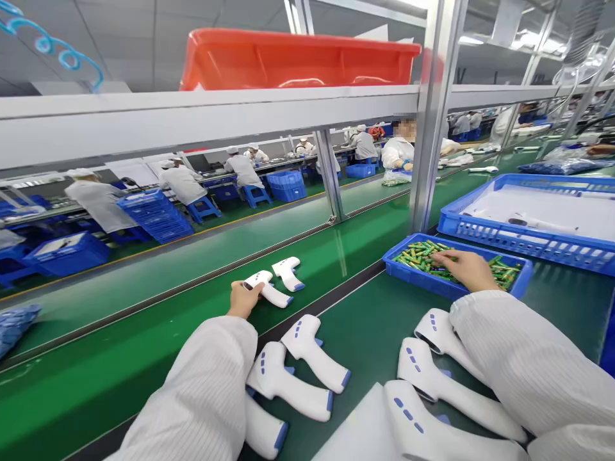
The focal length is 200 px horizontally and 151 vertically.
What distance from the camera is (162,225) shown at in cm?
318.7

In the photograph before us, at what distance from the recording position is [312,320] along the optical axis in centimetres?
40.1

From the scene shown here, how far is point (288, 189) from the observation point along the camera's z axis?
146.03 inches

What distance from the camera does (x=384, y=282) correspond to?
503 mm

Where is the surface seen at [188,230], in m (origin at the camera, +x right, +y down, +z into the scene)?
(-2.019, 0.012, 3.494)

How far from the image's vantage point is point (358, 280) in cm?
51.2

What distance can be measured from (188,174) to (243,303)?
3.513 meters

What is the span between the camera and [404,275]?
46.4 centimetres

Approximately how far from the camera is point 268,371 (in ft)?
1.058

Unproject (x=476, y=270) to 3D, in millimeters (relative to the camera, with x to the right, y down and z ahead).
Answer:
(299, 93, 334)

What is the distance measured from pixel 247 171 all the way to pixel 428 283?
12.514 feet

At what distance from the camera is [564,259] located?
44.7 cm

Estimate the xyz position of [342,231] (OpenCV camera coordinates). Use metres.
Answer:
(0.154, 0.009, 0.865)

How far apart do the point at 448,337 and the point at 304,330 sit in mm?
248

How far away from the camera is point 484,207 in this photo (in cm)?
70.1

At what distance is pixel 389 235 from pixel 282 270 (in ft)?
1.560

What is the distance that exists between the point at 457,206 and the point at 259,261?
2.411 ft
